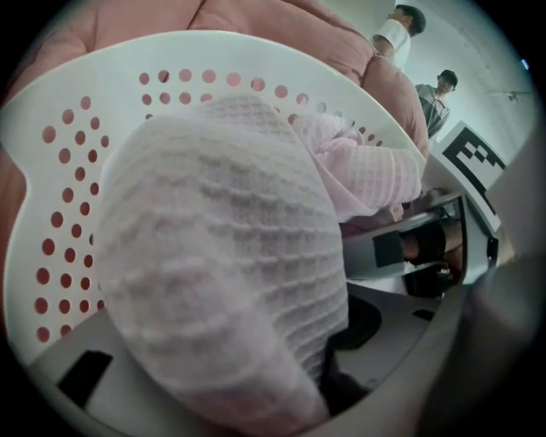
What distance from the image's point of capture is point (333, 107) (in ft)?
0.590

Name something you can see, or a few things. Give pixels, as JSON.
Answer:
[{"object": "basket wall", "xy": [68, 170]}, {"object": "pink garment", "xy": [223, 255]}]

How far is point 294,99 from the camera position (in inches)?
6.57

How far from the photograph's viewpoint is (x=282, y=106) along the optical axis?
16.5cm

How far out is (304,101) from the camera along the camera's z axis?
0.172 m
